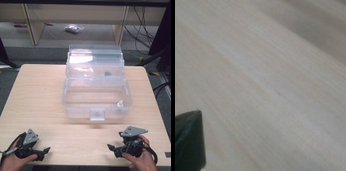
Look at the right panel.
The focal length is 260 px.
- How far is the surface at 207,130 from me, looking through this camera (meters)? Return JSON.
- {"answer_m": 0.154}
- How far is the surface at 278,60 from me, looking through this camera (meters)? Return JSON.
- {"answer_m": 0.176}
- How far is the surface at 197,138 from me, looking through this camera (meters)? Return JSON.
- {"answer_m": 0.092}
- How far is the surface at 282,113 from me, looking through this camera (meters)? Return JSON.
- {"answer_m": 0.153}
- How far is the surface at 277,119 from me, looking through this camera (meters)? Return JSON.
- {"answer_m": 0.152}
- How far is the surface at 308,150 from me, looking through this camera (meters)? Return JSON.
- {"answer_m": 0.138}
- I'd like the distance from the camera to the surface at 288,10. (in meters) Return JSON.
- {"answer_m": 0.203}
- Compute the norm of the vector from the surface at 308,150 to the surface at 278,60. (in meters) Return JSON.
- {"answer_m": 0.066}
